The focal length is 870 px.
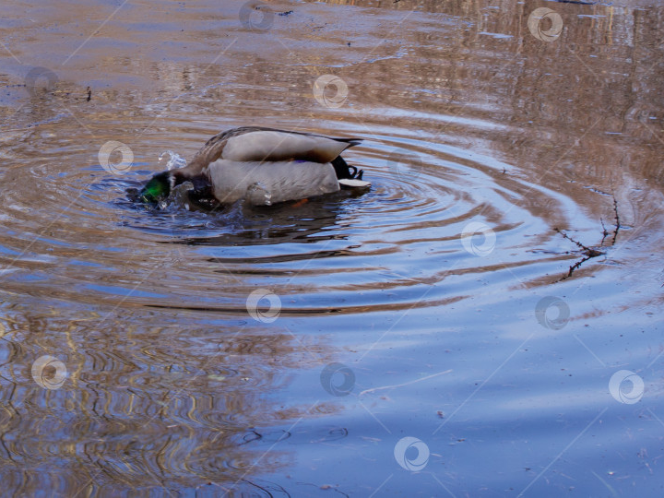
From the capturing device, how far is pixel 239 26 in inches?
419

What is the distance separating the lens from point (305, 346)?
3.30 m

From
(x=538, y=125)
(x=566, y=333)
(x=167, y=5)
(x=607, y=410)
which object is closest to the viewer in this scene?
(x=607, y=410)

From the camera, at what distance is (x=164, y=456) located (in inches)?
98.8

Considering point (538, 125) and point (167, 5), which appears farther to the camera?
point (167, 5)

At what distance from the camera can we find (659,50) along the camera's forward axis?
1133cm

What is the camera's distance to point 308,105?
7.84 m

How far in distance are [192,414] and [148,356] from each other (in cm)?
46

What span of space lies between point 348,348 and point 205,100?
5.07 metres

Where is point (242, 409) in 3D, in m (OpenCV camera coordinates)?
(-0.29, 0.52, 2.82)

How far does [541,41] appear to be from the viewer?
11.8m

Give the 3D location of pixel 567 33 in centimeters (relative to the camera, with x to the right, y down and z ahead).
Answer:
(334, -305, 1245)

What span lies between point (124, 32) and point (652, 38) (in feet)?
23.5

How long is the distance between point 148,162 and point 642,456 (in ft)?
14.3

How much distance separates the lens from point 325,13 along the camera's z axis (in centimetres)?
1179

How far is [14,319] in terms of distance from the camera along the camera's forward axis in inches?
133

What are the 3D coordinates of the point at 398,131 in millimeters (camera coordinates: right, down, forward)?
(553, -974, 7257)

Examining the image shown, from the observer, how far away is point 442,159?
6500 millimetres

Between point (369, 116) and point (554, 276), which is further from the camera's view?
point (369, 116)

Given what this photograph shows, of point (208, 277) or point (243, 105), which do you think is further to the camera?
point (243, 105)

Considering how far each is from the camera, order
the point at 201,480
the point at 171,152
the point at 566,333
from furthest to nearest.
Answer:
the point at 171,152, the point at 566,333, the point at 201,480

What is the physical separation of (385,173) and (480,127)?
1.54 metres

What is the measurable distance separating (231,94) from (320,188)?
8.37 ft
